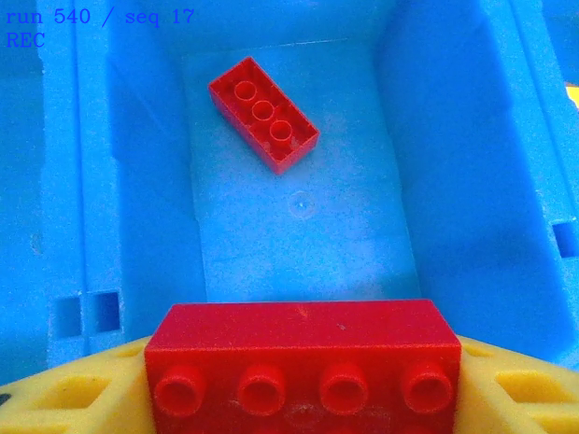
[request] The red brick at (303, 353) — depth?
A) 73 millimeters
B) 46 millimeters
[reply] A) 73 millimeters
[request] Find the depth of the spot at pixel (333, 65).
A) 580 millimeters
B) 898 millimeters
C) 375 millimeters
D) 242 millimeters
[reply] D) 242 millimeters
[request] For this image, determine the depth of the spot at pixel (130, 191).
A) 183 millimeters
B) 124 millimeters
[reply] B) 124 millimeters
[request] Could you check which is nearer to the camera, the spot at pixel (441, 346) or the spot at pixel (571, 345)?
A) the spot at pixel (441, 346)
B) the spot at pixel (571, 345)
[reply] A) the spot at pixel (441, 346)
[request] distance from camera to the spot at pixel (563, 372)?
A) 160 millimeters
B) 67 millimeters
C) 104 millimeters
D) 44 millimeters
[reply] B) 67 millimeters
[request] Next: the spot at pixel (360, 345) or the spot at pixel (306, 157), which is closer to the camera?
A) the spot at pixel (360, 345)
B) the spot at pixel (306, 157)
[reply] A) the spot at pixel (360, 345)
